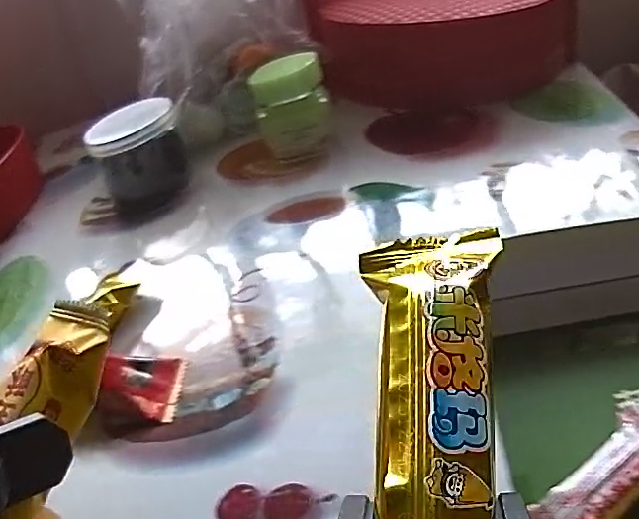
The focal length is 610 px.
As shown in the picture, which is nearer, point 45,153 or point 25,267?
point 25,267

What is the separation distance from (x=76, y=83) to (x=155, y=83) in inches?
9.31

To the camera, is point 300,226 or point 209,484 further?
point 300,226

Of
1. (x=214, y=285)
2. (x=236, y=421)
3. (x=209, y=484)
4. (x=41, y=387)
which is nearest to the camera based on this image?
(x=41, y=387)

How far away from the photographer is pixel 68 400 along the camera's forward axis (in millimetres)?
151

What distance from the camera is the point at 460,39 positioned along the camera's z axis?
426 mm

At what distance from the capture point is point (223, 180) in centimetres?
44.5

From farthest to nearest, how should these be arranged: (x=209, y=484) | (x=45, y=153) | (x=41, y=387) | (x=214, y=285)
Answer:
(x=45, y=153), (x=214, y=285), (x=209, y=484), (x=41, y=387)

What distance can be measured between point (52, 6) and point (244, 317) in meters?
0.51

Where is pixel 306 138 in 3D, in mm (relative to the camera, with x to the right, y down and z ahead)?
(-11, -87, 437)

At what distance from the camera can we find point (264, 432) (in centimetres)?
25.4

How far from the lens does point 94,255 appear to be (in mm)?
410

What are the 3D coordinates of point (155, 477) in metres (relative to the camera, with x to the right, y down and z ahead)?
(-0.074, 0.092, 0.249)

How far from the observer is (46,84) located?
65.6 cm

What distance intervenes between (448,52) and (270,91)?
0.13m

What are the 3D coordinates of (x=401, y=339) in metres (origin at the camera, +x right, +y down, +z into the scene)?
(0.017, 0.017, 0.129)

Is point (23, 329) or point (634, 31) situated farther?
point (634, 31)

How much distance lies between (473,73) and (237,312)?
0.865 ft

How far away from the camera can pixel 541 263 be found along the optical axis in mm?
262

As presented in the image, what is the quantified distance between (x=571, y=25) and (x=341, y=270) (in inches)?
12.98

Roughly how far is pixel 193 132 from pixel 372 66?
15.1 cm

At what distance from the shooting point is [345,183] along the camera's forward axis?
39.7cm

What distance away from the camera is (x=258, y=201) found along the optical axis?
1.334 ft
